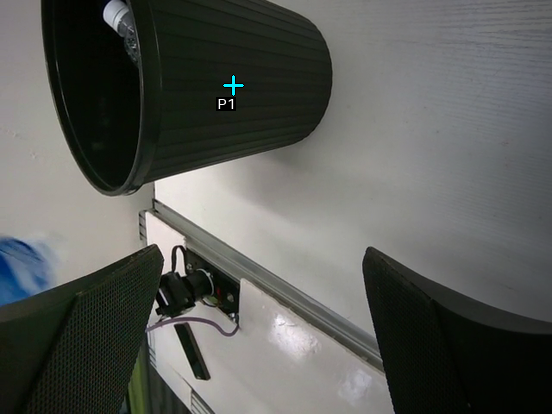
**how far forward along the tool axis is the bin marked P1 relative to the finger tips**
0.214 m

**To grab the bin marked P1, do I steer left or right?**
left

